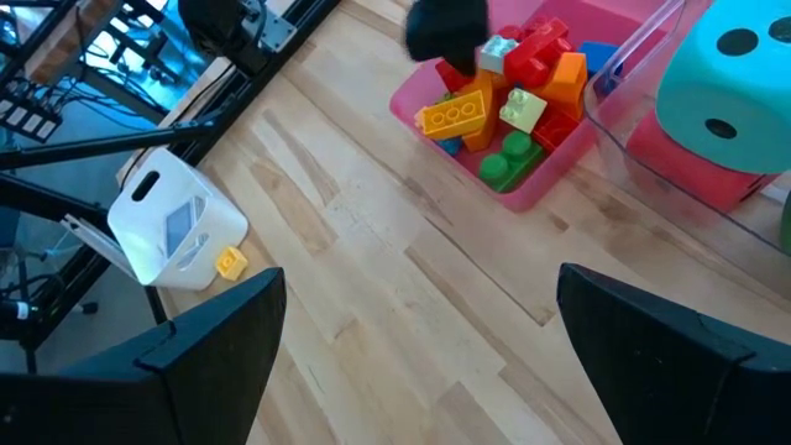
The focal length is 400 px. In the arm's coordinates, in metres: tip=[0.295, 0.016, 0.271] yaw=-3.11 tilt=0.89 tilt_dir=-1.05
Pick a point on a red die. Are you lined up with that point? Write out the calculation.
Red die: pixel (692, 161)
Where the gripper would land, going straight down: (574, 358)
Gap right in the picture ~ 0.105 m
Gap up in the picture ~ 0.120 m
Picture right, in the arm's axes = (cos(yaw), sin(yaw)) = (cos(-3.11), sin(-3.11)) = (-1.000, -0.032)
Picture up, in the arm's axes = (-sin(yaw), cos(yaw)) = (0.032, -1.000)
Move = gap right * picture right + gap up * picture up = 0.105 * (-1.000, -0.032) + 0.120 * (0.032, -1.000) = (-0.101, -0.123) m
Goal = tip + move = (0.295, 0.016) + (-0.101, -0.123) = (0.194, -0.107) m
Distance to move = sqrt((-0.101)**2 + (-0.123)**2) = 0.159 m
Lined up (within 0.02 m)? 0.159 >= 0.02, so no
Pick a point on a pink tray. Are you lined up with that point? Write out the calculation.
Pink tray: pixel (406, 101)
Where the gripper would land, going straight down: (574, 358)
Gap right in the picture ~ -0.125 m
Gap up in the picture ~ 0.273 m
Picture right, in the arm's axes = (cos(yaw), sin(yaw)) = (cos(-3.11), sin(-3.11)) = (-1.000, -0.032)
Picture up, in the arm's axes = (-sin(yaw), cos(yaw)) = (0.032, -1.000)
Move = gap right * picture right + gap up * picture up = -0.125 * (-1.000, -0.032) + 0.273 * (0.032, -1.000) = (0.134, -0.269) m
Goal = tip + move = (0.295, 0.016) + (0.134, -0.269) = (0.429, -0.253) m
Distance to move = sqrt(0.134**2 + (-0.269)**2) = 0.301 m
Lined up (within 0.02 m)? 0.301 >= 0.02, so no
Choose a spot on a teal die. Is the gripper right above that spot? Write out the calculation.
Teal die: pixel (729, 85)
Where the gripper would land, going straight down: (574, 358)
Gap right in the picture ~ 0.114 m
Gap up in the picture ~ 0.120 m
Picture right, in the arm's axes = (cos(yaw), sin(yaw)) = (cos(-3.11), sin(-3.11)) = (-1.000, -0.032)
Picture up, in the arm's axes = (-sin(yaw), cos(yaw)) = (0.032, -1.000)
Move = gap right * picture right + gap up * picture up = 0.114 * (-1.000, -0.032) + 0.120 * (0.032, -1.000) = (-0.110, -0.124) m
Goal = tip + move = (0.295, 0.016) + (-0.110, -0.124) = (0.185, -0.108) m
Distance to move = sqrt((-0.110)**2 + (-0.124)**2) = 0.166 m
Lined up (within 0.02 m)? 0.166 >= 0.02, so no
